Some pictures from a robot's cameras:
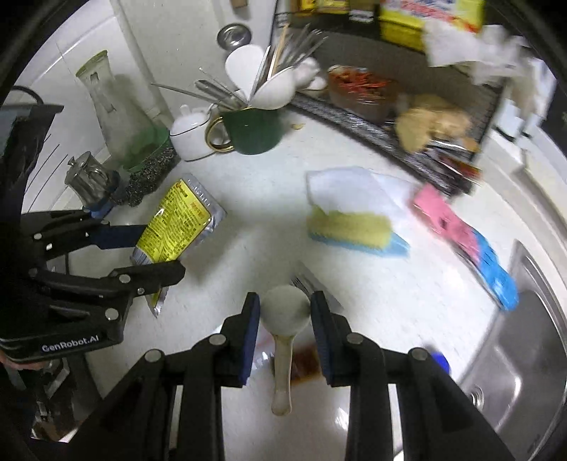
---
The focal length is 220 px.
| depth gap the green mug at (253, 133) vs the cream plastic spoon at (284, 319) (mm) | 162 |
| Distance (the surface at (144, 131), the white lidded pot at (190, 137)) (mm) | 124 |
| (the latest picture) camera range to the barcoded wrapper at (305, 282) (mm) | 217 |
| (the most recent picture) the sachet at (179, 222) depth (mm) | 137 |
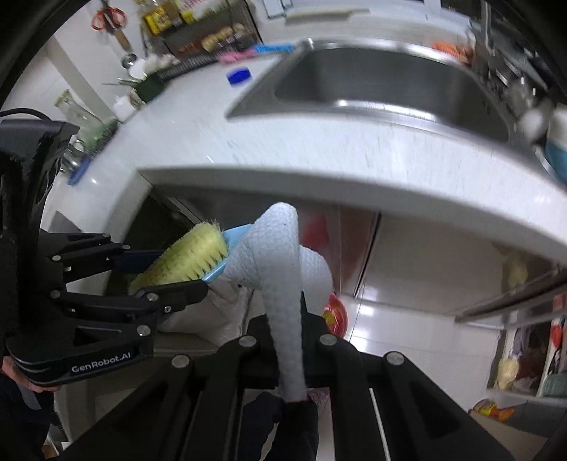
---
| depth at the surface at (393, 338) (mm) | 720 |
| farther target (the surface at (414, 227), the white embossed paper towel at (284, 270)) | surface at (414, 227) |
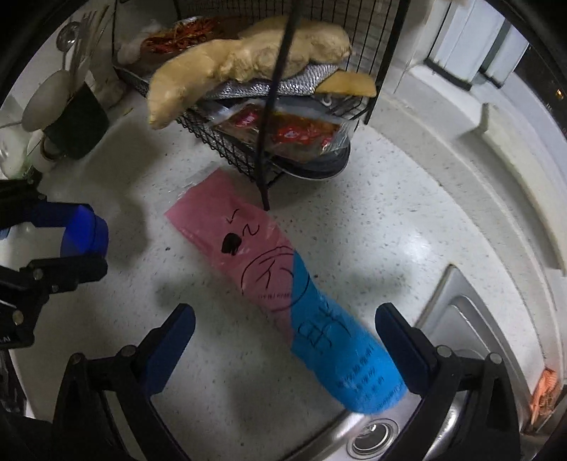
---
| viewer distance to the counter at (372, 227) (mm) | 140 |
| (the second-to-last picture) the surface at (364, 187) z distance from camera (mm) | 166 |
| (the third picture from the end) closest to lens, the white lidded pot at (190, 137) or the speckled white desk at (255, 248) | speckled white desk |
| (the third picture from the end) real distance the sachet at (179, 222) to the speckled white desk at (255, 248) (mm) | 116 |
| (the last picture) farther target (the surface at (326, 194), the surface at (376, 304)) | surface at (326, 194) |
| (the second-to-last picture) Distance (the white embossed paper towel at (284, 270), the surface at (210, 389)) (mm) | 56 |
